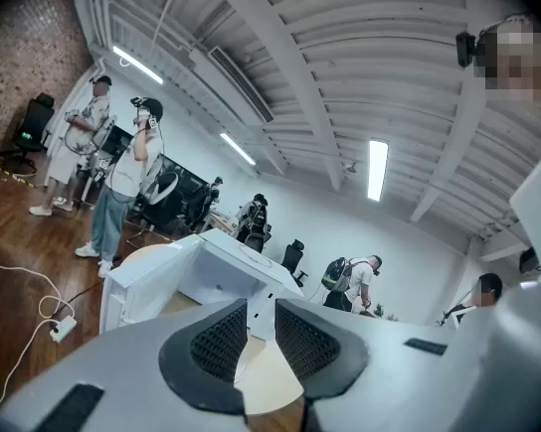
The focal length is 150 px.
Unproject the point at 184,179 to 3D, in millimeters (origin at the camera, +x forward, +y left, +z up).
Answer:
(3744, 2359, 1044)

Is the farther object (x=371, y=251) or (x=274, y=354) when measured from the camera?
(x=371, y=251)

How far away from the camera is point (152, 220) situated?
1.666 meters

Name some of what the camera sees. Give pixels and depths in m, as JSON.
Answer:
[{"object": "microwave", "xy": [206, 268], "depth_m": 0.692}]

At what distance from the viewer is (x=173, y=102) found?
2.650 metres

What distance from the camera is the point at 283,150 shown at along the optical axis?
3.607 m

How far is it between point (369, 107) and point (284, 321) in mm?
2287

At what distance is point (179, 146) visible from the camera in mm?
3336

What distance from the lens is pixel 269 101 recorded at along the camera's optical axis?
2.261m

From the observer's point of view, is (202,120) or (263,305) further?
(202,120)

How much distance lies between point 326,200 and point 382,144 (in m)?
2.185

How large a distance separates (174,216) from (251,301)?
1788 mm

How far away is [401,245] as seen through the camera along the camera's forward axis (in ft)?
7.346

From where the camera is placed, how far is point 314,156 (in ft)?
10.171

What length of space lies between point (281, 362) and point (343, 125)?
104.95 inches

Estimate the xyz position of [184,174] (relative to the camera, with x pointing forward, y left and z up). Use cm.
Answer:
(369.9, 233.8, 117.3)

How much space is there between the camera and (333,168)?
2.673 meters

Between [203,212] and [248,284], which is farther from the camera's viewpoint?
[203,212]
